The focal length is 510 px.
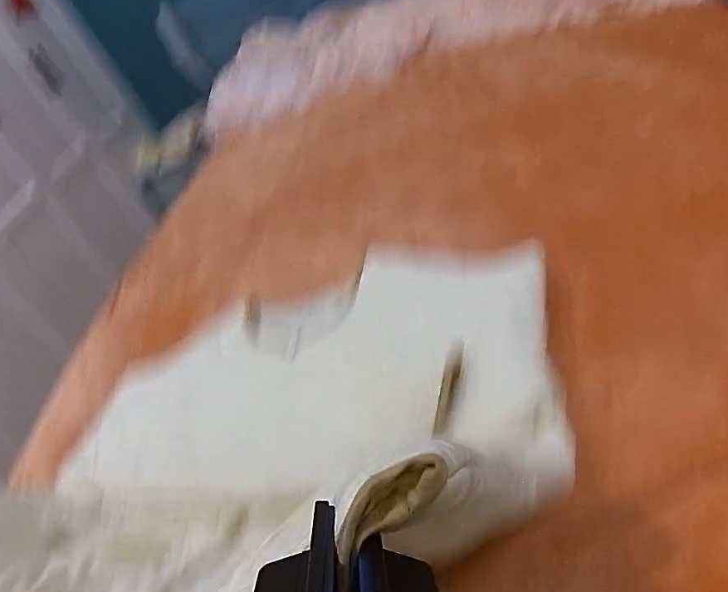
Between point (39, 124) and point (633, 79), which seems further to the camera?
point (39, 124)

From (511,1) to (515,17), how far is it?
6.7 cm

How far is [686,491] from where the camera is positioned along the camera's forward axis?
0.864 ft

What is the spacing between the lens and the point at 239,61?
1.777 m

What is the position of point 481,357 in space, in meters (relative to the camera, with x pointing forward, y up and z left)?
(0.427, -0.050, -0.100)

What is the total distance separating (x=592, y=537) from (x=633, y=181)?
1.480ft

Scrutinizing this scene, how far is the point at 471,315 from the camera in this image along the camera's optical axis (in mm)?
473

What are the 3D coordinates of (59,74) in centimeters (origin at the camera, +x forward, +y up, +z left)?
(180.7, 103.2, 128.1)

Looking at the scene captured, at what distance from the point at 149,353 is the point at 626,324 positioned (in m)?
0.660

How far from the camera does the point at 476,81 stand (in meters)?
1.099

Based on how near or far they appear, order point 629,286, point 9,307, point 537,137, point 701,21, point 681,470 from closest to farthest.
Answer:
point 681,470 < point 629,286 < point 537,137 < point 701,21 < point 9,307

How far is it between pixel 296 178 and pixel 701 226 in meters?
0.794

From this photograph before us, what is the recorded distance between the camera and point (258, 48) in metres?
1.725

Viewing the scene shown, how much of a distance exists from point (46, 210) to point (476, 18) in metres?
1.581

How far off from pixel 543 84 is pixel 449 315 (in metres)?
0.699

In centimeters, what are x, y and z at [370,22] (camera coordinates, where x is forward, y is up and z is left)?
(154.8, 92.1, -2.9)

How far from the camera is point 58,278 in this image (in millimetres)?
1576

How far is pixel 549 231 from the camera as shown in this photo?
0.548m

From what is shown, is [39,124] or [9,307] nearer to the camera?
[9,307]

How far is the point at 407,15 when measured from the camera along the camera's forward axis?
58.56 inches

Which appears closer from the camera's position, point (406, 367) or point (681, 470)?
point (681, 470)

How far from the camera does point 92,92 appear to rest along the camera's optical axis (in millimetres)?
1994

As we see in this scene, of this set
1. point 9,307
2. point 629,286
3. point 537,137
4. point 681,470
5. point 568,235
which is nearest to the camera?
point 681,470
